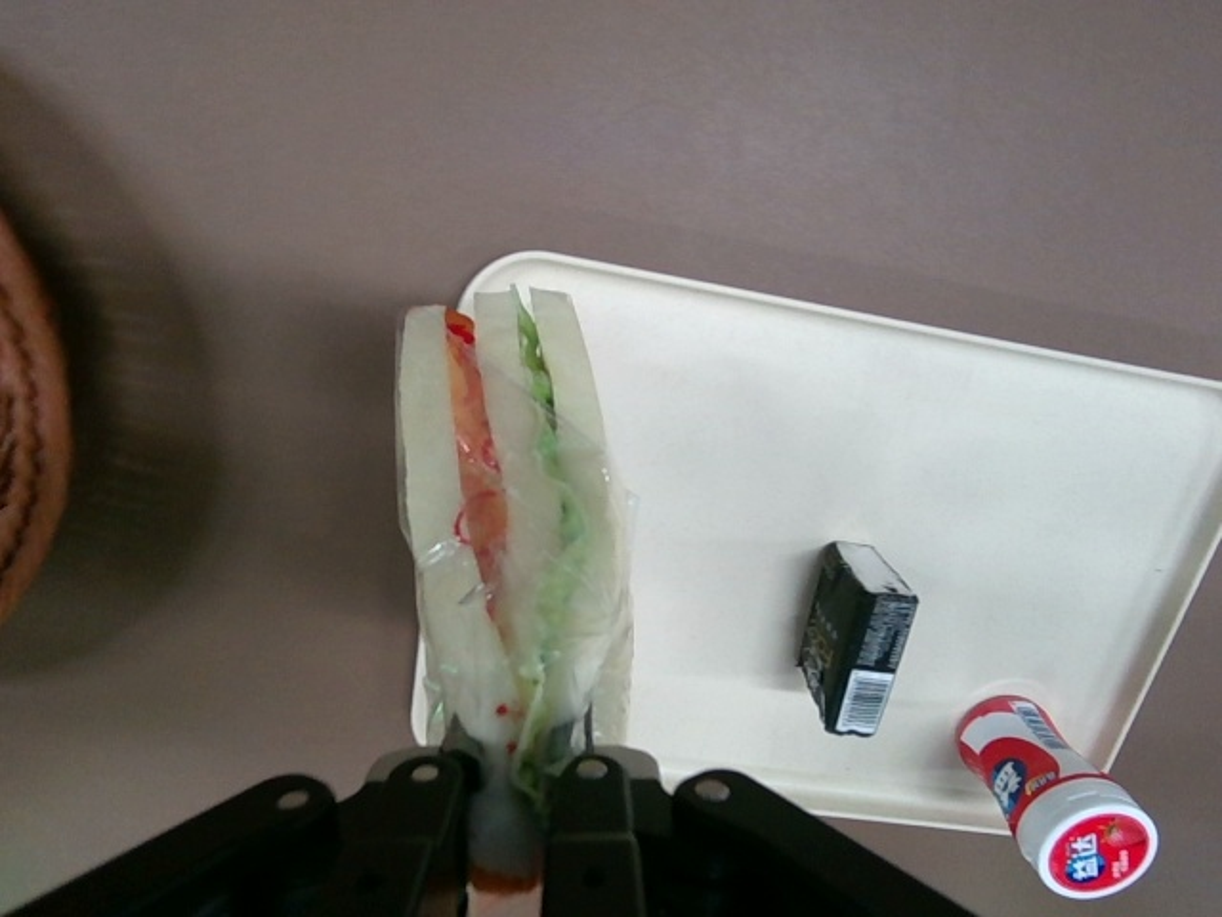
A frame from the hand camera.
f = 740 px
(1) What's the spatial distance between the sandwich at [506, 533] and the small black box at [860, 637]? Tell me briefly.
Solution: Somewhere around 23.3 cm.
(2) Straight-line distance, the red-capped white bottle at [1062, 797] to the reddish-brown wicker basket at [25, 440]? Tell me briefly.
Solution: About 45.5 cm, straight-line.
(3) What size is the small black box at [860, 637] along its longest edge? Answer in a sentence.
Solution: It comes to about 8.5 cm.
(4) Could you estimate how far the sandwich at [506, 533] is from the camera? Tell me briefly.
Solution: Somewhere near 13.9 cm.
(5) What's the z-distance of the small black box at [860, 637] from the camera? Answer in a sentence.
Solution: The depth is 32.4 cm.
